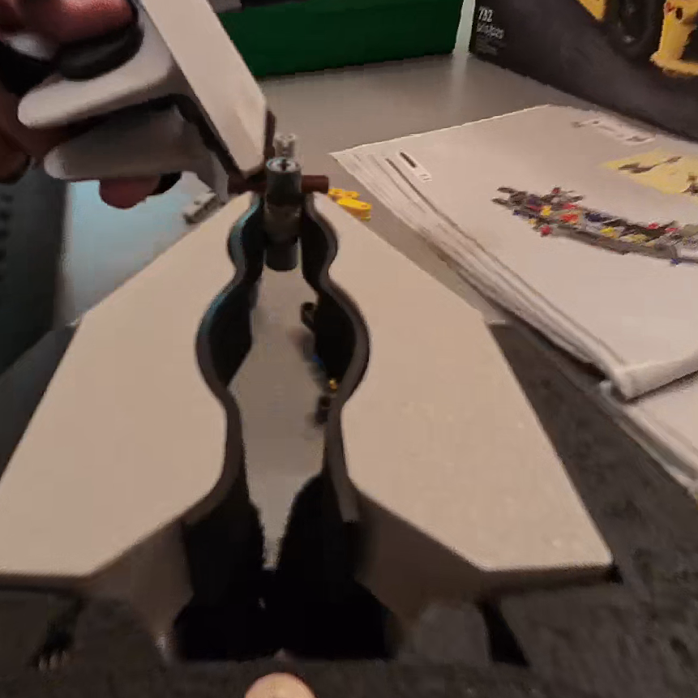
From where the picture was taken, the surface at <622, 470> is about 7.9 cm away.
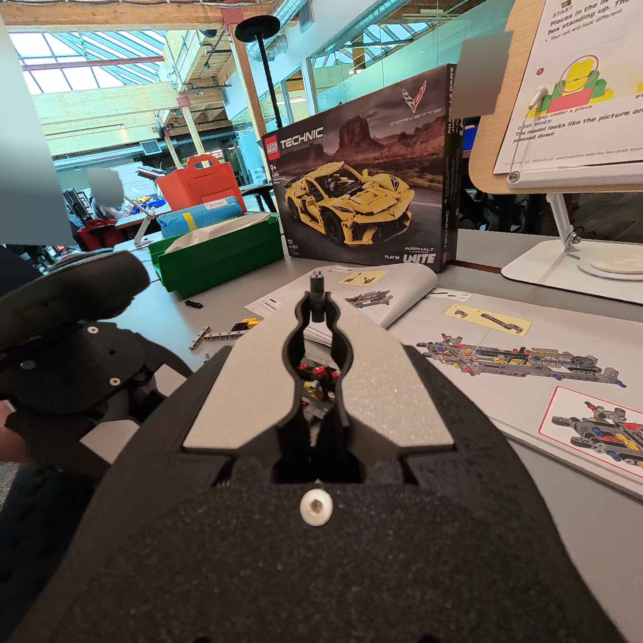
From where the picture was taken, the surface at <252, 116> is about 476.7 cm away.
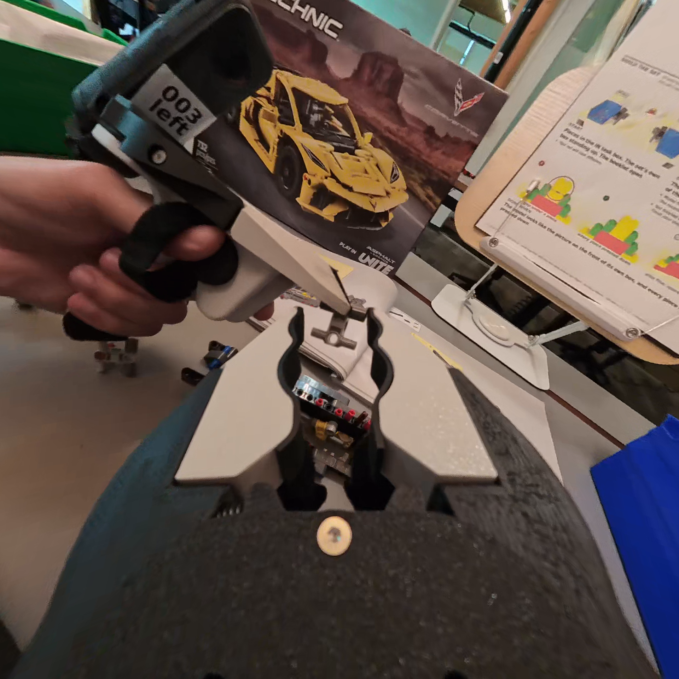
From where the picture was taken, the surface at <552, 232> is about 36.6 cm away.
